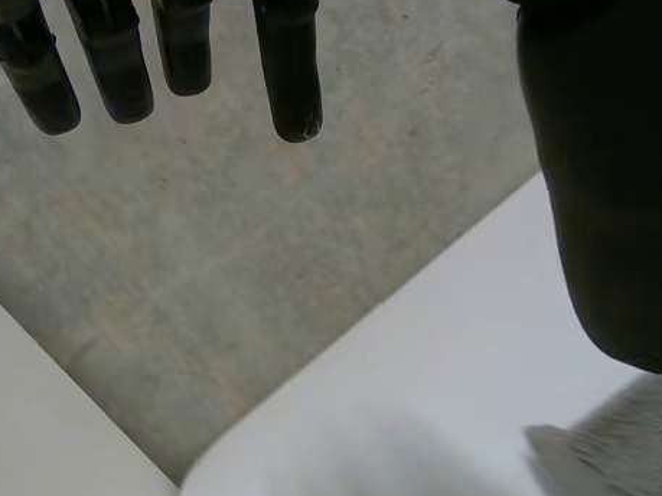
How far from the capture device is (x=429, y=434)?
1.051 ft

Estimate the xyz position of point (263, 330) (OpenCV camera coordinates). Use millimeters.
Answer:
(-60, 73, 494)

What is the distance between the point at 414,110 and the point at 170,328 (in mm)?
283

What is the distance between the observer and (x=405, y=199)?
509 mm

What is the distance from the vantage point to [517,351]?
1.095 feet

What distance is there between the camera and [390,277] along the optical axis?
51.3 centimetres

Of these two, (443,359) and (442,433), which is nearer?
(442,433)

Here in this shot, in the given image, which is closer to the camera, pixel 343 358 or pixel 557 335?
pixel 557 335

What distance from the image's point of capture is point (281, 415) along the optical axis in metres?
0.452

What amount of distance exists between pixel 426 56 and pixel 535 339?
0.276 meters

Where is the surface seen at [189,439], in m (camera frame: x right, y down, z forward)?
(-0.126, 0.170, 0.491)

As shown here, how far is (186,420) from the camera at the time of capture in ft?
1.604

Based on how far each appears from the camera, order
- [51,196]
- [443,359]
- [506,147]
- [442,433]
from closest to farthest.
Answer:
[442,433]
[443,359]
[51,196]
[506,147]

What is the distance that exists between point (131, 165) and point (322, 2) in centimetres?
20.7

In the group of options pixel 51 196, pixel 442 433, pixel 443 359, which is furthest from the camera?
pixel 51 196

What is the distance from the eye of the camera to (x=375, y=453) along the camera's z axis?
336mm

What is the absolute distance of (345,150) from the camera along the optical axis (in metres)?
0.492

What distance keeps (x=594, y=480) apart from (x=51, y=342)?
40.9 cm

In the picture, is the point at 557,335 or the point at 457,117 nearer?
the point at 557,335

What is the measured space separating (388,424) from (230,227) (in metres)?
0.217

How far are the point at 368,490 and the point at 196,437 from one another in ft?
0.758

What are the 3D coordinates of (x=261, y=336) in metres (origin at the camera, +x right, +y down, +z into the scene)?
(-0.061, 0.078, 0.495)

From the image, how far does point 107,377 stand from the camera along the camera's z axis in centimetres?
47.0
